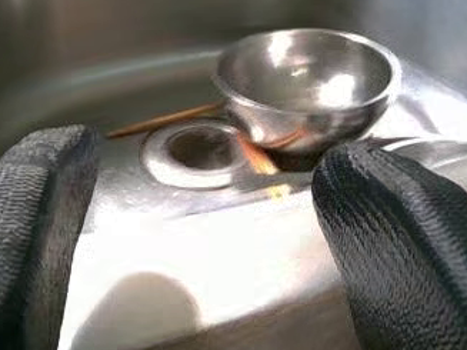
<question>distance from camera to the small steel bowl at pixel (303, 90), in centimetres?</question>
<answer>Roughly 52.1 cm.</answer>
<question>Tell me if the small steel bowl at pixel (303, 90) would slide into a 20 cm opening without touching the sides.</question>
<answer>Yes.</answer>
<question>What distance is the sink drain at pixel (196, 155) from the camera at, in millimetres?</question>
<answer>Roughly 514 mm.</answer>
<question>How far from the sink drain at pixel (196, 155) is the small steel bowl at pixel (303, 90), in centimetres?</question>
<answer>Roughly 11.2 cm.</answer>
